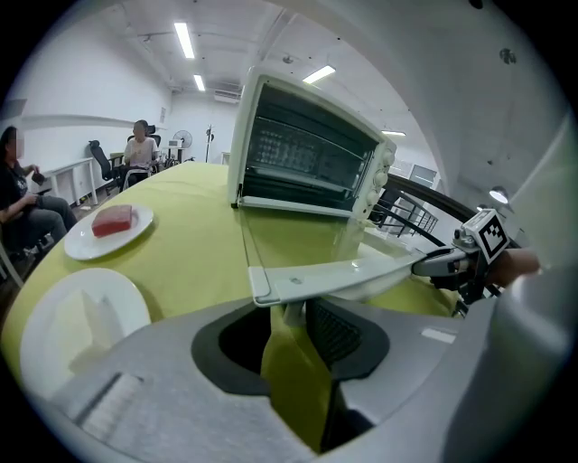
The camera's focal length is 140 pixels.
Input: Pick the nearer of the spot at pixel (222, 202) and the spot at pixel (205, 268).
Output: spot at pixel (205, 268)
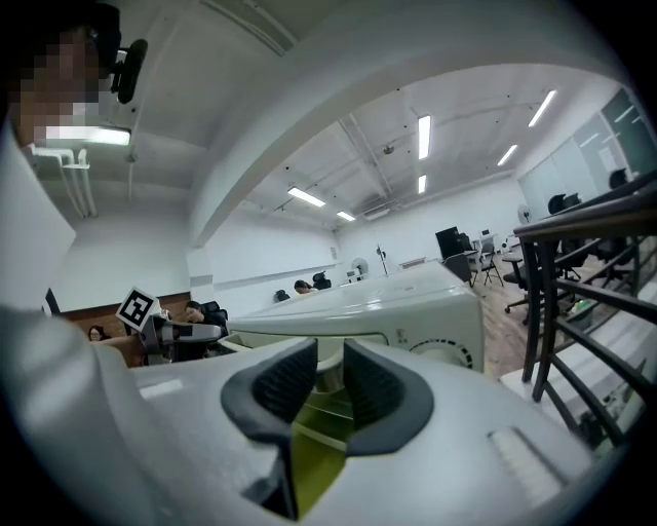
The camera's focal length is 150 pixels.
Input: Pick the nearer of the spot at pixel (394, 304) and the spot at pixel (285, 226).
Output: spot at pixel (394, 304)
